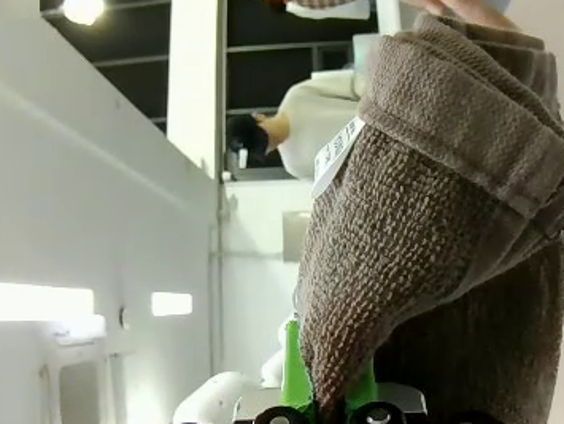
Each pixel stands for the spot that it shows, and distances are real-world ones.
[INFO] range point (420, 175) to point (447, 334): 0.043 metres.
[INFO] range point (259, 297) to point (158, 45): 2.615 metres.
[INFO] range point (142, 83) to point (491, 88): 5.295 metres.
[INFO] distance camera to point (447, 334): 0.131 metres.
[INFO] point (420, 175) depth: 0.111 metres.
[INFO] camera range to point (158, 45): 5.074 metres.
